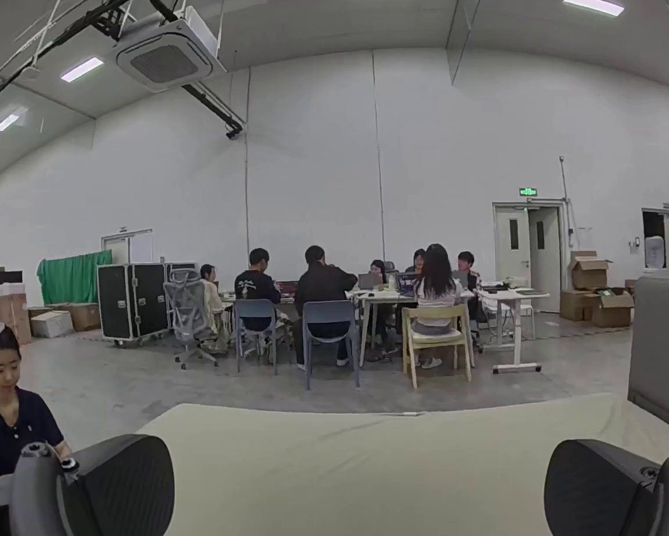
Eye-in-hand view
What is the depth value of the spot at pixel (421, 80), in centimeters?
569.9 cm
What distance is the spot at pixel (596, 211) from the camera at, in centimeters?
516.6 cm
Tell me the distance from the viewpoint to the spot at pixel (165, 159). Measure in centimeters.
660.3 cm
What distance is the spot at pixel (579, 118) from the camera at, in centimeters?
514.7 cm
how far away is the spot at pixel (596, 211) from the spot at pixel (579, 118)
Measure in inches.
79.0 in
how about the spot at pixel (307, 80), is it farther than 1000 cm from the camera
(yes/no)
no
